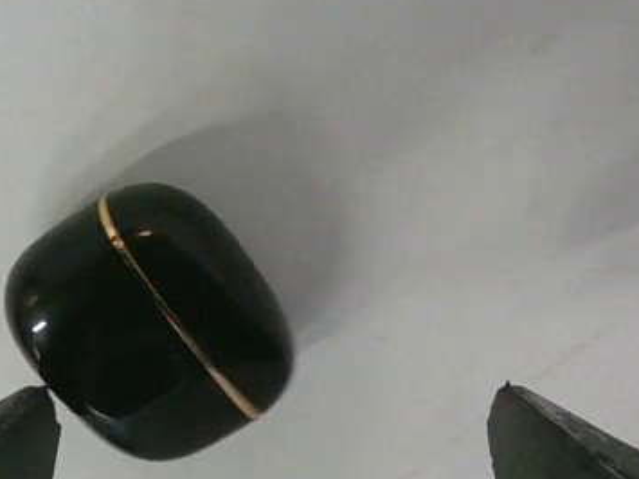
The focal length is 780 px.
Q1. camera to the point at column 121, row 204 distance pls
A1. 132 mm

Q2. camera to the point at column 206, row 402 distance pls
A2. 137 mm

Q3. camera to the point at column 164, row 83 distance pls
A3. 141 mm

Q4. camera to the point at column 288, row 395 distance pls
A4. 173 mm

Q5. camera to the point at column 416, row 207 distance pls
A5. 161 mm

Q6. camera to the point at column 234, row 101 distance pls
A6. 145 mm

Q7. Need depth of the point at column 566, row 184 from the camera.
A7. 166 mm

